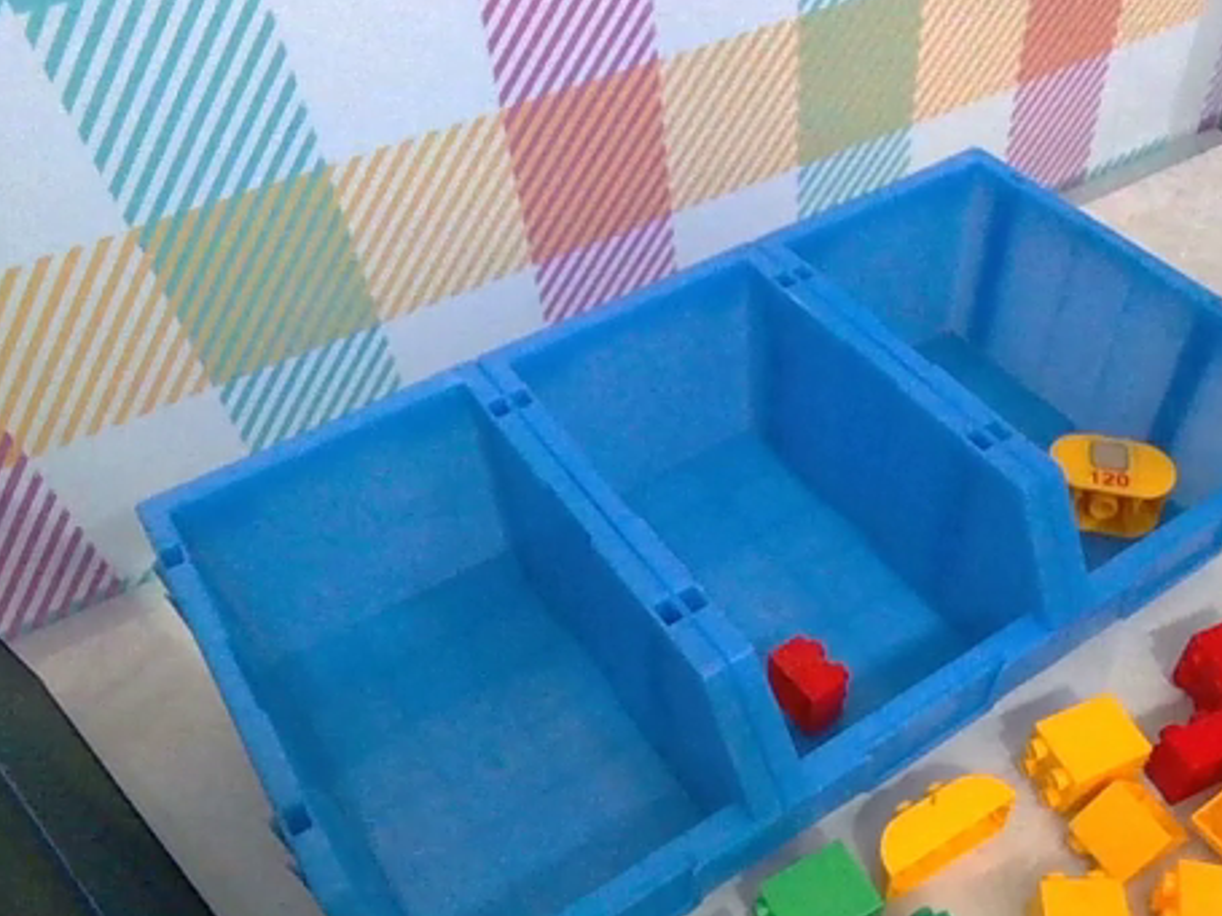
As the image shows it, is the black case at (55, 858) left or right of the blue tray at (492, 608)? left
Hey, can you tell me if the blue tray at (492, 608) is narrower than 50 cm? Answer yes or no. yes
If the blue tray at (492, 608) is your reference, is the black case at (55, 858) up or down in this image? down
